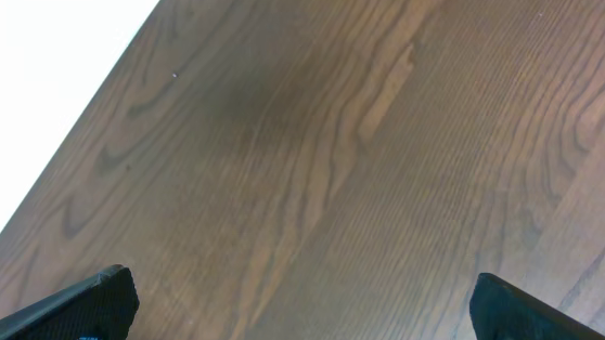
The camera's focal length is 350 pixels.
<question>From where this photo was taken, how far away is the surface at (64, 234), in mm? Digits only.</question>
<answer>440</answer>
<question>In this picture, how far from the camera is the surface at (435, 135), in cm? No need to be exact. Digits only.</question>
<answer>36</answer>
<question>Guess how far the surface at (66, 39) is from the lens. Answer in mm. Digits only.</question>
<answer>406</answer>
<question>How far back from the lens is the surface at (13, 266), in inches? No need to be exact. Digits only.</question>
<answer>18</answer>
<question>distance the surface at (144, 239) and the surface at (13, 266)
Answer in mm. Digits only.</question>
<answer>198</answer>
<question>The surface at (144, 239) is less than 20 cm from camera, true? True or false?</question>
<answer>false</answer>
